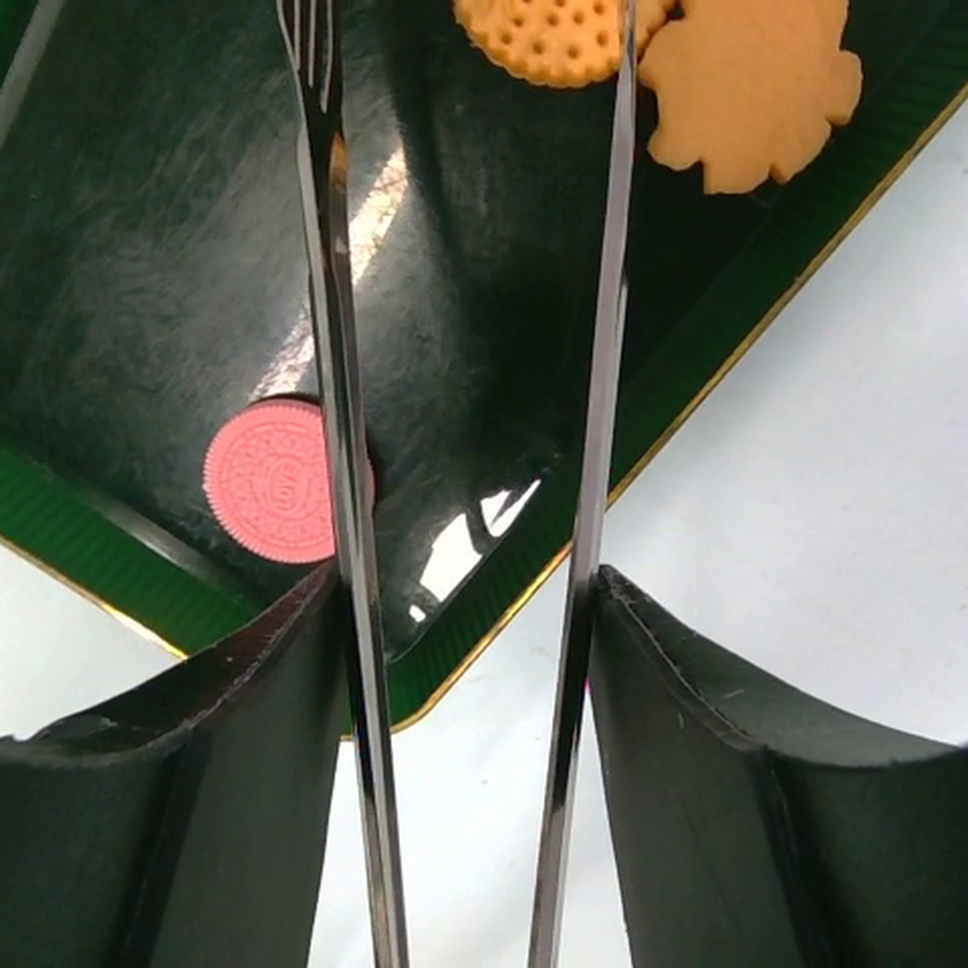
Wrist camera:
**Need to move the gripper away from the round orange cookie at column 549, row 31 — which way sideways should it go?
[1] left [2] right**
1

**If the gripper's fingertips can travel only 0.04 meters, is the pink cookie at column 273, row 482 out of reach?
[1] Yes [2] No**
1

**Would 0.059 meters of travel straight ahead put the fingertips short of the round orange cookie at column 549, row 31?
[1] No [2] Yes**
2

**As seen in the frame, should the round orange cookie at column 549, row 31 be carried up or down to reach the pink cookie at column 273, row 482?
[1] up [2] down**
2

